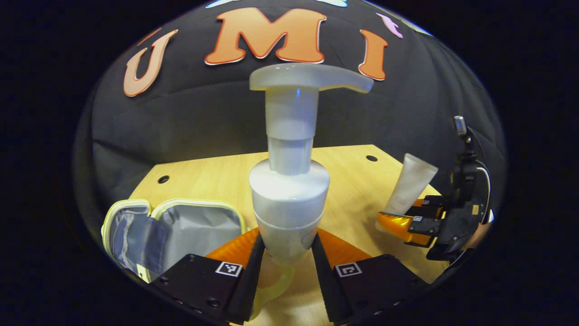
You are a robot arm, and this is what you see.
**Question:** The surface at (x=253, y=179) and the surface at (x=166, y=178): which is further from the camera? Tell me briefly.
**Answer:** The surface at (x=166, y=178) is more distant.

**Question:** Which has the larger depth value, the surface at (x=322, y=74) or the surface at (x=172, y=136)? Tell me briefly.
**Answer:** I'd go with the surface at (x=172, y=136).

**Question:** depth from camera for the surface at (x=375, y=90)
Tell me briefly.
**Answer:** Close to 48.7 centimetres.

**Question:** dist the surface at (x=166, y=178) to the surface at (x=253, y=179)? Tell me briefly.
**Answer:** I'd say 59.2 centimetres.

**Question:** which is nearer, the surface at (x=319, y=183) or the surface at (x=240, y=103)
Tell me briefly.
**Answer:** The nearer one is the surface at (x=319, y=183).

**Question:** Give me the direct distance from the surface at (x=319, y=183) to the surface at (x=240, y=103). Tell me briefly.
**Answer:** About 46.8 centimetres, straight-line.

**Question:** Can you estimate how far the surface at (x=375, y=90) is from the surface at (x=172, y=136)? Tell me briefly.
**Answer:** Roughly 90.6 centimetres.

